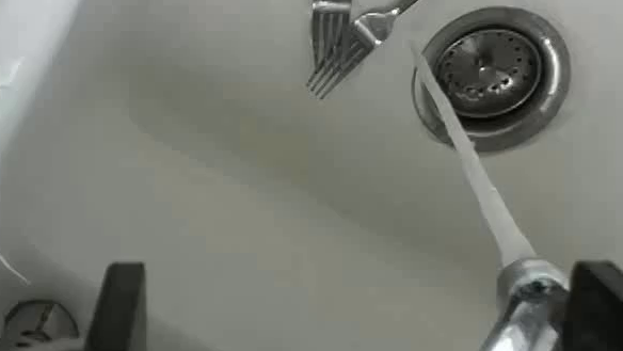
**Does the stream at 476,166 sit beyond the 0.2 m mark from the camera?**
yes

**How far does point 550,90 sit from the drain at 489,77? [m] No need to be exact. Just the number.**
0.05

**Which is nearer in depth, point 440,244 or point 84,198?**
point 84,198

